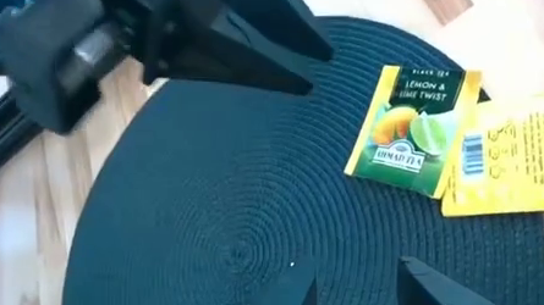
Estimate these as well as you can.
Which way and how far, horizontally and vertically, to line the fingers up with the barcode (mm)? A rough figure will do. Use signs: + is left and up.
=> (-71, 16)
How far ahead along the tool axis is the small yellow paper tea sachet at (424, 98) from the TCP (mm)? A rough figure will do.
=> 152
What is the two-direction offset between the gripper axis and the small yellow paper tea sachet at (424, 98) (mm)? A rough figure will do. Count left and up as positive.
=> (-49, 36)
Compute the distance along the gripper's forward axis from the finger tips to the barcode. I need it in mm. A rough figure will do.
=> 124
